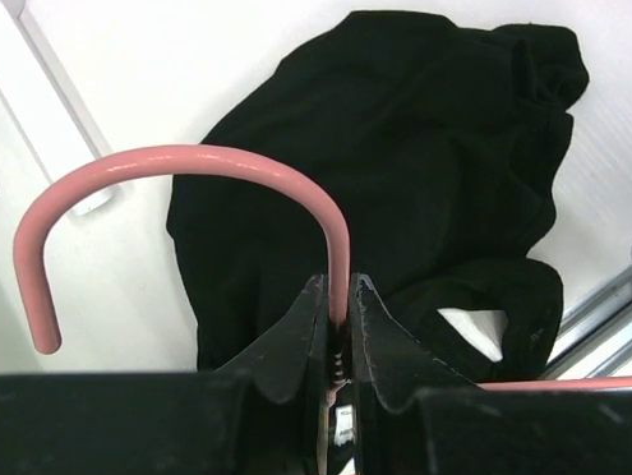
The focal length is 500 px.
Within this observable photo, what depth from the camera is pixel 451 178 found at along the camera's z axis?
0.939 feet

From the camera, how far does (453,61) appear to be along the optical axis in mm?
306

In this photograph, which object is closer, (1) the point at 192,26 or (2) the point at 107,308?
(2) the point at 107,308

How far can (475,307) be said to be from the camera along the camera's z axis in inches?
12.21

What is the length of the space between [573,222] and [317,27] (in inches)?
8.82

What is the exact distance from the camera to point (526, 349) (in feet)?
1.01

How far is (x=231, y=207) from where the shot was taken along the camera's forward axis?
0.30m

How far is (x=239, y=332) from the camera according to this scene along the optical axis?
0.893 feet

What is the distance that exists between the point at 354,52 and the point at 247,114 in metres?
0.08

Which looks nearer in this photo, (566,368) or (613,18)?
(566,368)

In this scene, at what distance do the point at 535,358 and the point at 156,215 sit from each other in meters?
0.26

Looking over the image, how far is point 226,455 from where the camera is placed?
0.104 ft

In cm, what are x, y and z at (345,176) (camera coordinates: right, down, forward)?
(1.7, -3.5, 29.1)

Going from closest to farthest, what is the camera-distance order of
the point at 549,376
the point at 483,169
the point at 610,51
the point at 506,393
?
1. the point at 506,393
2. the point at 483,169
3. the point at 549,376
4. the point at 610,51

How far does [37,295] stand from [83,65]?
0.29m

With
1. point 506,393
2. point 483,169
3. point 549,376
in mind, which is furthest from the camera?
point 549,376

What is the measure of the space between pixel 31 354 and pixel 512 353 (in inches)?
11.84

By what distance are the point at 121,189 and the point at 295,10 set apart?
17.5 centimetres

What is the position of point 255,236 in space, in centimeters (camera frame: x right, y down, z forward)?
(-3.3, -0.1, 27.6)

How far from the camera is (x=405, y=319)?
0.28 meters

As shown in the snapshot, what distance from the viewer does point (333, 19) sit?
1.159ft

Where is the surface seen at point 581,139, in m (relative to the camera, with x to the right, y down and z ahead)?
(0.185, -0.068, 0.337)

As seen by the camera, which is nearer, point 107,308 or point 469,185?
point 469,185
